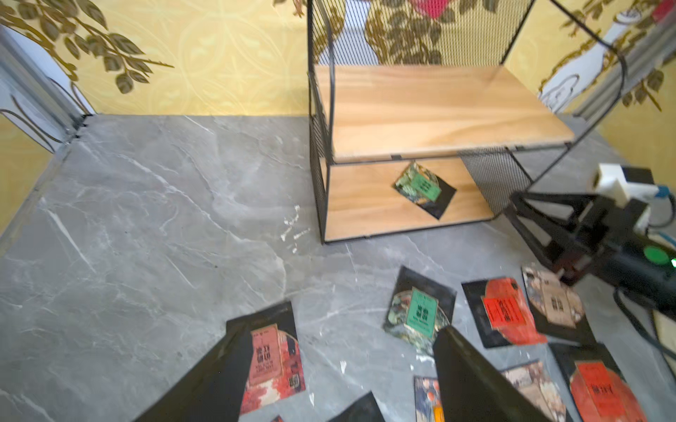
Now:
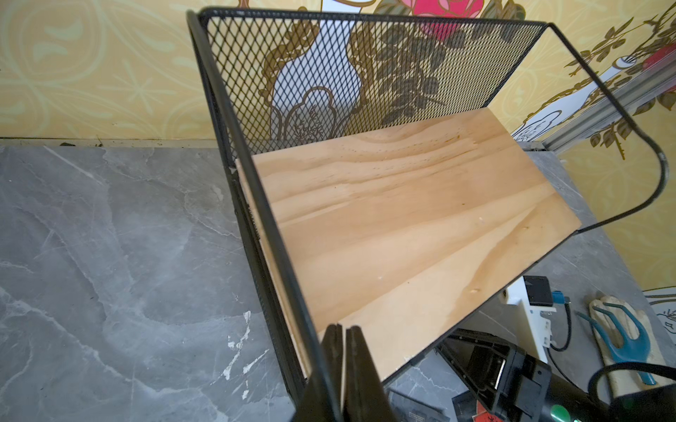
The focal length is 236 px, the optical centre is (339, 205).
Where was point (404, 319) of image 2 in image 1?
[388, 134]
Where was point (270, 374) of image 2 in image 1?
[311, 242]
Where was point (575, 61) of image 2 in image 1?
[569, 21]
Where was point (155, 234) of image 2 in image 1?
[241, 160]
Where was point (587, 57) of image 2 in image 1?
[581, 17]
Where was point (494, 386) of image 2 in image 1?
moved
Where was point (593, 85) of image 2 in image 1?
[600, 44]
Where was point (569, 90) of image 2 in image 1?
[577, 52]
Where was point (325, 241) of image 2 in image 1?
[341, 101]
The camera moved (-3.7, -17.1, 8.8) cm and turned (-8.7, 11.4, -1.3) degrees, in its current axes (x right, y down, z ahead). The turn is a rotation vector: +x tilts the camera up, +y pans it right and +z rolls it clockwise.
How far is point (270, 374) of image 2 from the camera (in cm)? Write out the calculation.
Same point in image 1: (311, 242)
Lens distortion: small, but non-square pixels can throw off triangulation
Depth by eye ~ 25.1 cm
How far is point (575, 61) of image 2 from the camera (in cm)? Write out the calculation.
Same point in image 1: (569, 21)
Lens distortion: small, but non-square pixels can throw off triangulation
Depth by eye ~ 40.5 cm
